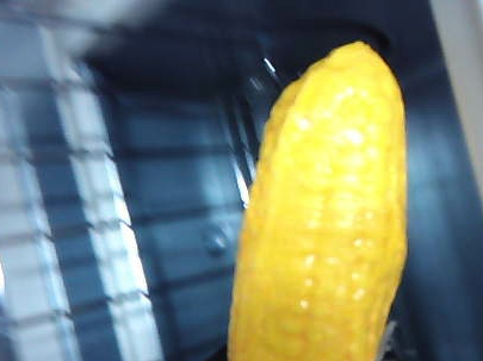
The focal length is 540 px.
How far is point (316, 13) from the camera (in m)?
0.214
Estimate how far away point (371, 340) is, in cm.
10.5
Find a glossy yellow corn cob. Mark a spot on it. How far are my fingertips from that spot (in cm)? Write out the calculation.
Where the fingertips would meet: at (303, 359), depth ~ 13.4 cm
Glossy yellow corn cob: at (322, 248), depth ~ 9.8 cm
Forward = object depth - fingertip depth = 9.8 - 13.4 = -3.6 cm
Right of the fingertips ~ 0.4 cm
Down from the fingertips ~ -2.7 cm
Distance = sqrt(forward**2 + right**2 + down**2) = sqrt((-3.6)**2 + 0.4**2 + (-2.7)**2) = 4.5 cm
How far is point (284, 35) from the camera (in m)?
0.226
